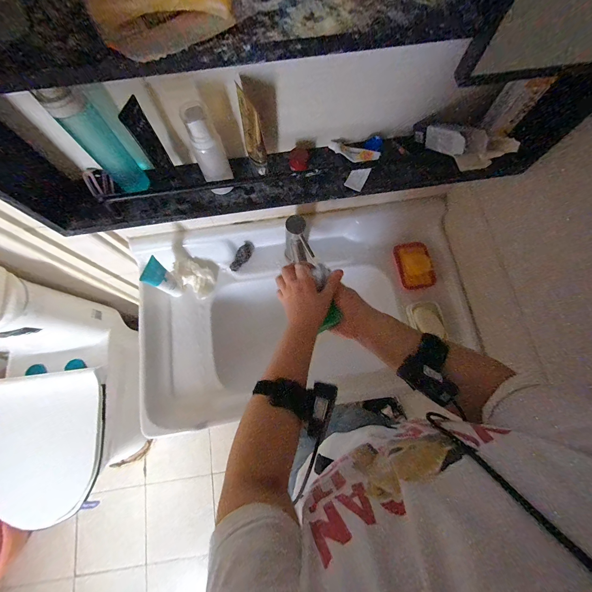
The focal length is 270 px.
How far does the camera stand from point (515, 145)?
1.254 ft

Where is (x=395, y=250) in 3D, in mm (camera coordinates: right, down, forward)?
(272, -124, 749)

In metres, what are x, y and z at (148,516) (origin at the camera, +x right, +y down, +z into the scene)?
(-0.696, 1.039, 1.292)

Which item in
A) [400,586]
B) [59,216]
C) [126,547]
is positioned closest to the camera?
[400,586]

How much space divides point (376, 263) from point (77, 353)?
3.603ft

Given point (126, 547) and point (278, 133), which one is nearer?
point (278, 133)

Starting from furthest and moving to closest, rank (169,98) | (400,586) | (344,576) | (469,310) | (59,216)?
(469,310)
(59,216)
(169,98)
(344,576)
(400,586)

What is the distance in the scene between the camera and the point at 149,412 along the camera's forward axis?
0.635 m

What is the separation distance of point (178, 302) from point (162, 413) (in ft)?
0.893

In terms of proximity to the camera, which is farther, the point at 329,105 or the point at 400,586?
the point at 329,105

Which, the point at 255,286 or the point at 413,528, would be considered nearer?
the point at 413,528

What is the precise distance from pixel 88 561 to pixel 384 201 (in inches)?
78.07

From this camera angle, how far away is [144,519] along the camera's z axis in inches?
50.65

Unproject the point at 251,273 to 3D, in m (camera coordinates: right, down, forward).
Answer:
(-0.123, -0.061, 0.755)

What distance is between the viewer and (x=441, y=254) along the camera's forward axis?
2.388ft

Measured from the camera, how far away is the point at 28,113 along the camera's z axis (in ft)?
1.235

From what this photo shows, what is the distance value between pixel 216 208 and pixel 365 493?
1.464ft

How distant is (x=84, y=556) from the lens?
1272 millimetres

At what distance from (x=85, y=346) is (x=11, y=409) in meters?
0.301

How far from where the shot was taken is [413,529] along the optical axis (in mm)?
207

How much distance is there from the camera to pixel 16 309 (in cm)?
69.8

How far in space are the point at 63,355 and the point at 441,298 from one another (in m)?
1.273

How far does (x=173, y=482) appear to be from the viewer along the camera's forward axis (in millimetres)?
1347
